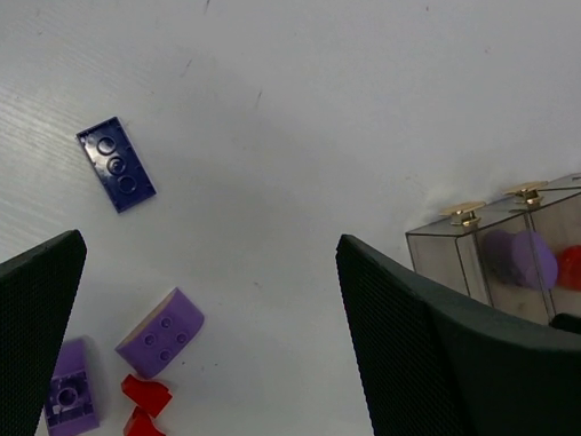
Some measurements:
If the red lego at pixel (152, 396) slid straight toward the gripper, which way would it move across this image, right or left? Return JSON.
=> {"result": "right"}
Pushing the red lego at pixel (152, 396) leftward: does that bring it nearer the image centre? Return JSON.
=> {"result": "no"}
